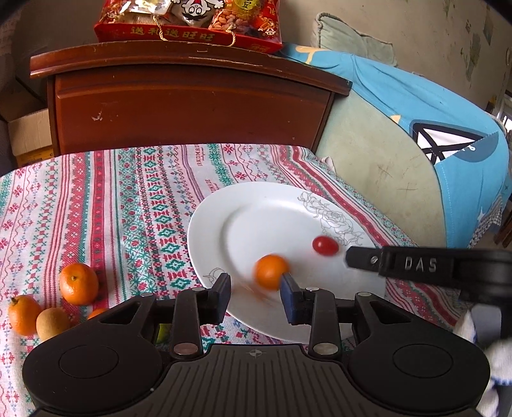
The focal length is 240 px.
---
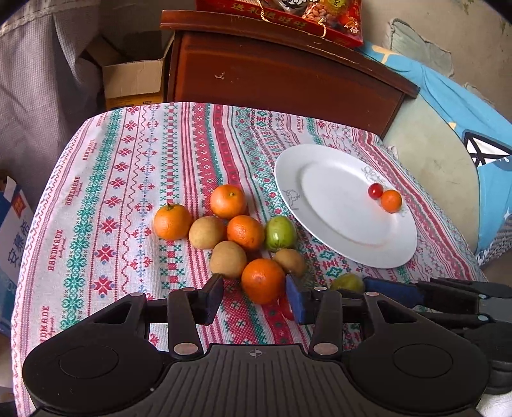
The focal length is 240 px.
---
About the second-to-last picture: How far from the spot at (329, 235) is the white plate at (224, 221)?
12.2 centimeters
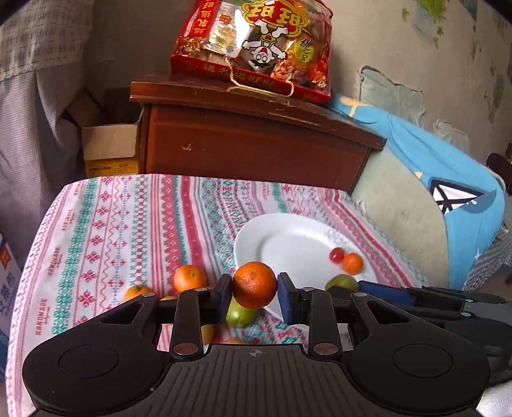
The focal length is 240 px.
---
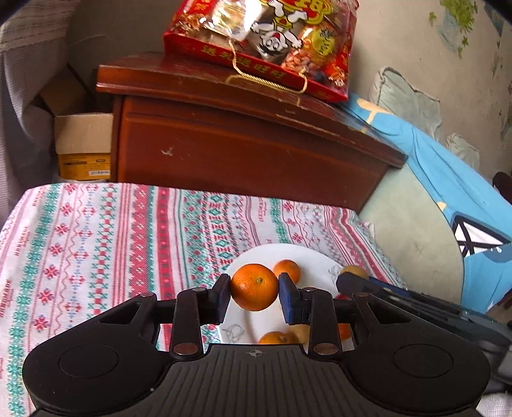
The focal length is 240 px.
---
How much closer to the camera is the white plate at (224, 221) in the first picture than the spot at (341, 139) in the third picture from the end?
15.6 centimeters
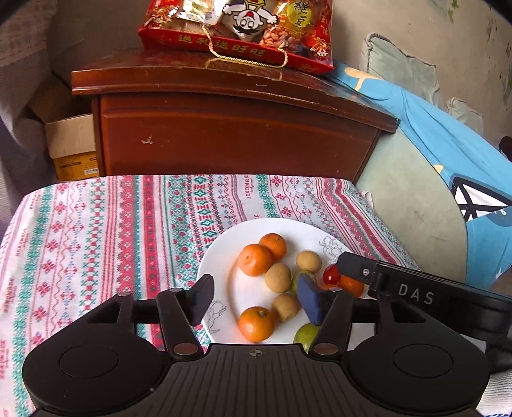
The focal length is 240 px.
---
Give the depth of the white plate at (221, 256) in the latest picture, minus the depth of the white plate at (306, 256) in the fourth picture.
-6.2 centimeters
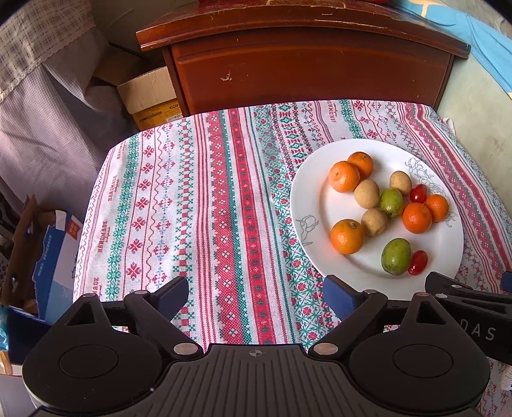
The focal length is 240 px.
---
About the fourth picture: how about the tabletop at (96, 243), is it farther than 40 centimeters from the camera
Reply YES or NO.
NO
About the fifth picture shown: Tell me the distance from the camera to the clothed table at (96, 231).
23.2 centimeters
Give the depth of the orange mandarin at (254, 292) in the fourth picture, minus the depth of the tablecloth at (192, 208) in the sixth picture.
-11.7 centimeters
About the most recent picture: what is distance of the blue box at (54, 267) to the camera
32.8 centimeters
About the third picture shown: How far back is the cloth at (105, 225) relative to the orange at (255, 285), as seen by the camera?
12.2 centimeters
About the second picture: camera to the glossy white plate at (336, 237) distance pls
22.4 centimeters
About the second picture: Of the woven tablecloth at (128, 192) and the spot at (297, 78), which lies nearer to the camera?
the woven tablecloth at (128, 192)
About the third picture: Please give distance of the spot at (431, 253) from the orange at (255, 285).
38.3 centimeters
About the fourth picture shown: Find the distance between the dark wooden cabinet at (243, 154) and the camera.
30.0 centimeters
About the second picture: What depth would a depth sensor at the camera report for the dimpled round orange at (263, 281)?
16.1 centimeters
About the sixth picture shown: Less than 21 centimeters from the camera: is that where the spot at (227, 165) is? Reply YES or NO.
NO
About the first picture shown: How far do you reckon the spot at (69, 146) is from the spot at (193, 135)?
18.3 centimeters
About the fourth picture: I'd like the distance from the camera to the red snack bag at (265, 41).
35.5 centimeters
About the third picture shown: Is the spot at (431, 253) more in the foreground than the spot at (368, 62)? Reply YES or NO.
YES
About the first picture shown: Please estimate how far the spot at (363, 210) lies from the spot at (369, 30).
84.6 centimeters
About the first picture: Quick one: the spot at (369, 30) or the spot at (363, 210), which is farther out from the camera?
the spot at (369, 30)
